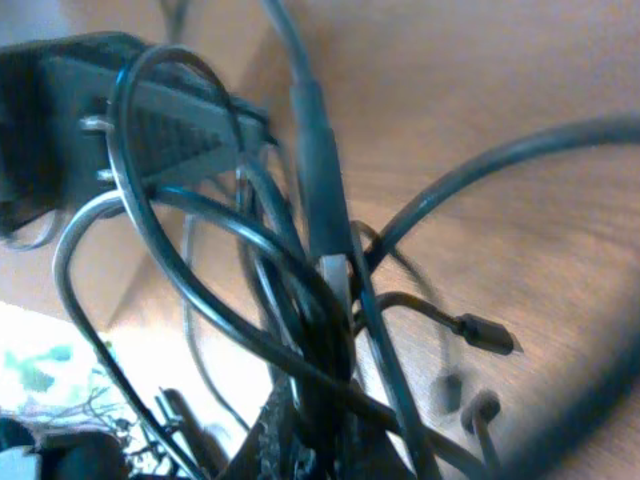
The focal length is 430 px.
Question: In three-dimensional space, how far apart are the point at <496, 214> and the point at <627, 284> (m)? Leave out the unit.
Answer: 0.107

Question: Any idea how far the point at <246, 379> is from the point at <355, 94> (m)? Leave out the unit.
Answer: 0.381

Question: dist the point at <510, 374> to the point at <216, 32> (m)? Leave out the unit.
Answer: 0.838

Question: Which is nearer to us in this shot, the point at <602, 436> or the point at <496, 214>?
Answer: point at <602, 436>

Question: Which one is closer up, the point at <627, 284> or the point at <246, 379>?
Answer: point at <627, 284>

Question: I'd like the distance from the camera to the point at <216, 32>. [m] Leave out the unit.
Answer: 0.864

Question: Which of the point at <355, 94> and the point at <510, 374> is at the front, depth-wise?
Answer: point at <510, 374>

